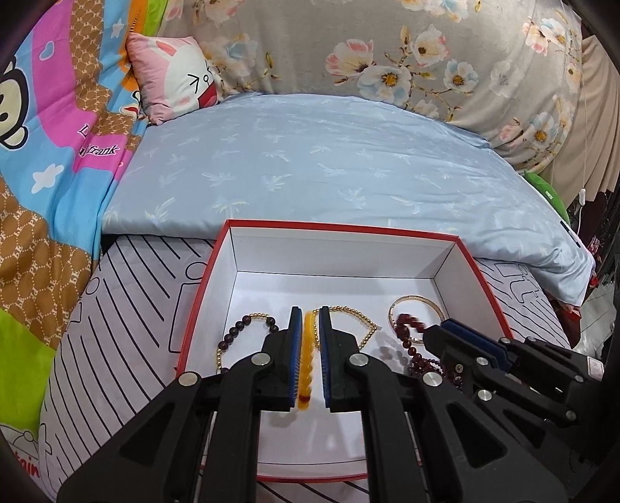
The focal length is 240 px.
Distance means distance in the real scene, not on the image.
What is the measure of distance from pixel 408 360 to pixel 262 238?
167 millimetres

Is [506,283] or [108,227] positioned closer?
[108,227]

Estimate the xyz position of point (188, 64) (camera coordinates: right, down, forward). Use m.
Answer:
(-0.393, -0.603, 0.513)

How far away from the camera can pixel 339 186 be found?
31.2cm

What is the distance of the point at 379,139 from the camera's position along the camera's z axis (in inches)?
20.47

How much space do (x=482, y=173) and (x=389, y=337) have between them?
0.600m

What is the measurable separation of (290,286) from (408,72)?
96.7 cm

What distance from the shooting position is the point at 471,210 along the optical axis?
12.90 inches

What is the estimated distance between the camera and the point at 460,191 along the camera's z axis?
37.6 cm

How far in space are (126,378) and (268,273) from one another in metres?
0.174

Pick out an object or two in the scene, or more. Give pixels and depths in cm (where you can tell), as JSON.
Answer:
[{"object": "floral cover", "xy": [388, 47]}, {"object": "cartoon blanket", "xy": [47, 155]}, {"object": "yellow bead bracelet", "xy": [309, 348]}, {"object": "small gold bead bracelet", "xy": [360, 317]}, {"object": "red-rimmed white box", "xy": [217, 279], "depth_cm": 17.2}, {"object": "gold bangle", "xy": [419, 306]}]

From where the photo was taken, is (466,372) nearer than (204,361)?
Yes

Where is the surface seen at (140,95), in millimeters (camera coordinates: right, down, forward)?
(-507, -464, 457)

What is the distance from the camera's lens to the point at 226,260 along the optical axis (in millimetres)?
196

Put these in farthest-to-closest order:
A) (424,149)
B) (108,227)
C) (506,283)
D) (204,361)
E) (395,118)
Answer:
(395,118), (424,149), (506,283), (108,227), (204,361)

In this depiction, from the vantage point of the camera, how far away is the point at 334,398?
6.4 centimetres

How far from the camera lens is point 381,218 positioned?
268 mm

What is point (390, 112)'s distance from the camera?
0.775 metres
